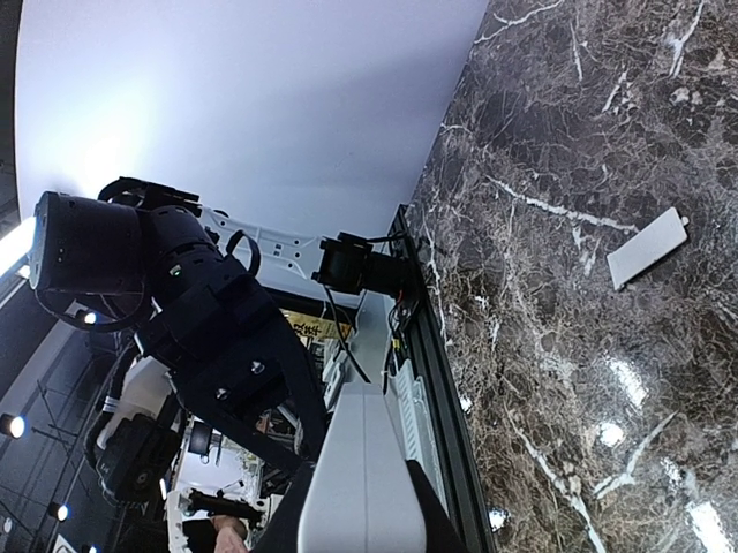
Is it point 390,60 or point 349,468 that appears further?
point 390,60

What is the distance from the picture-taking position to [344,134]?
0.71 metres

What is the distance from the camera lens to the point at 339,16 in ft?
1.93

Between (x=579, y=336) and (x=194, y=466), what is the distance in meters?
3.65

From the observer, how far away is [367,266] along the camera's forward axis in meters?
0.60

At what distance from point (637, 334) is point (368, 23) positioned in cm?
64.1

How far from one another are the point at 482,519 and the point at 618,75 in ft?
1.06

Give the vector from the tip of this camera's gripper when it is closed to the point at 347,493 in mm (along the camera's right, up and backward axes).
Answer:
(-2, 13, 29)

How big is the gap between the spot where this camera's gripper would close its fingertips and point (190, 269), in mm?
159

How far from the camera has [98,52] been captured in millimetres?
578

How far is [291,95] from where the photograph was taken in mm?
662

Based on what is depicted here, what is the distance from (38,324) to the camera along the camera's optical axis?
2.90m

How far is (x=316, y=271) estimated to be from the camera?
56.8 centimetres

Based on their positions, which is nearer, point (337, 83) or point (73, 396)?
point (337, 83)

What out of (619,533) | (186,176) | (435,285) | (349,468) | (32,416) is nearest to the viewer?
(349,468)

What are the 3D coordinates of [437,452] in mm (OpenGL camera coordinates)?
(84, -185, -385)

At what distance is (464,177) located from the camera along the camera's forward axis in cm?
51.1

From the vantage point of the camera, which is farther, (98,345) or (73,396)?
(98,345)

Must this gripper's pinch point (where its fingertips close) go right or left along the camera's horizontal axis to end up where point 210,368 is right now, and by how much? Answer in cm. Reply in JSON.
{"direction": "left", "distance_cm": 6.9}

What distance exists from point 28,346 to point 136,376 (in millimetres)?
3890

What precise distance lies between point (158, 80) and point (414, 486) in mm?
799

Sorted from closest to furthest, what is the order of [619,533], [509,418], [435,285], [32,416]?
[619,533] → [509,418] → [435,285] → [32,416]

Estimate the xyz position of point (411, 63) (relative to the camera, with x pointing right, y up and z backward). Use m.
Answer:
(0.095, 0.381, -0.633)

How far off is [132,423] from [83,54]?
0.79 meters

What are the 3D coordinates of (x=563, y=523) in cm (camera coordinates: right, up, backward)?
(13.2, -15.8, -19.6)

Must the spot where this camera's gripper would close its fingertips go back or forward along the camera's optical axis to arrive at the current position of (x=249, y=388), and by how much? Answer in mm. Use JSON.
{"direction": "forward", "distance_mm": 84}

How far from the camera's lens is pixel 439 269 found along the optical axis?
1.702 feet
